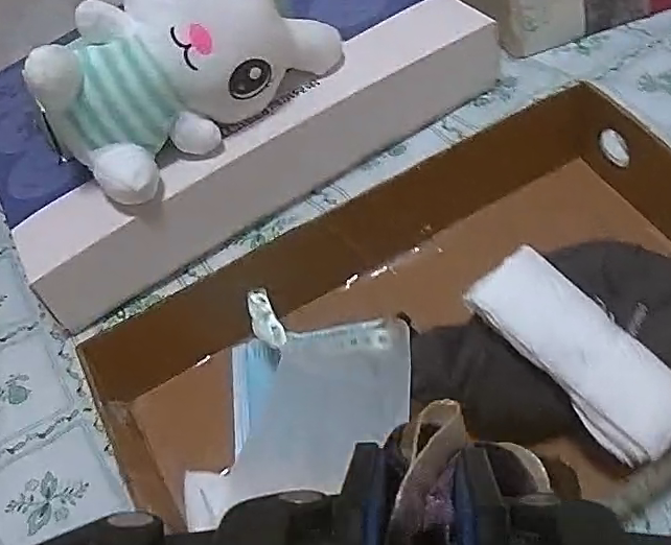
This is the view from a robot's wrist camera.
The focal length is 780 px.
The camera sees the point at (610, 112) at a depth of 43.7 cm.
From where the picture was taken, the point at (540, 515) is about 10.6 cm away.
Taking depth into account, the point at (272, 89) and the point at (491, 323) are 22.0 cm apart.
Along the camera's viewing axis, the point at (515, 131) is 45.0 cm out.
Checking the point at (272, 89) against the point at (491, 323), the farther from the camera turns out to be the point at (272, 89).
Looking through the camera, the point at (290, 66) is about 49.8 cm away.
